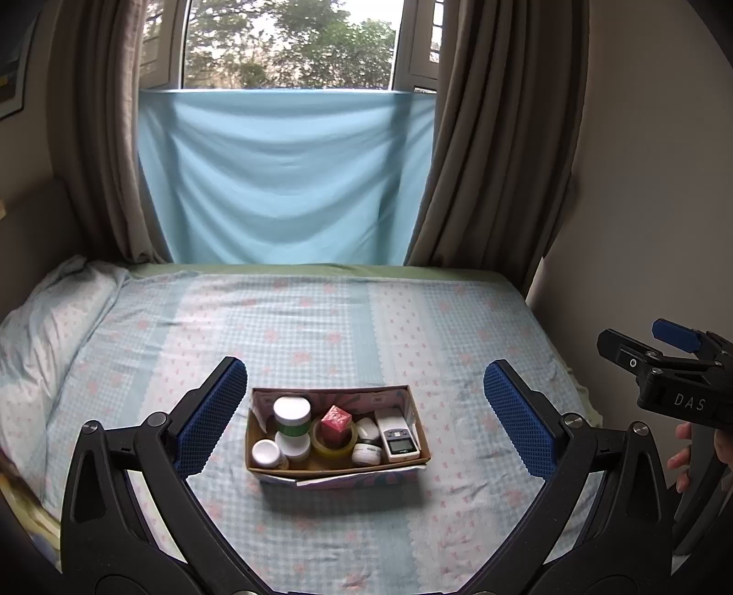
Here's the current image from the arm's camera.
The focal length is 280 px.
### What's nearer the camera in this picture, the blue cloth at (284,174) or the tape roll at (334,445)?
the tape roll

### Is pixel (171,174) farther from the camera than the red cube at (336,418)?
yes

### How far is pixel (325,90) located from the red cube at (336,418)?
101.9 cm

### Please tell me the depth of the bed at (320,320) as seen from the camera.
79.4 cm

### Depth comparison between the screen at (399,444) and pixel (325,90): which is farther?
pixel (325,90)

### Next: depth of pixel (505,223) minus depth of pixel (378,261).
-26.8 cm

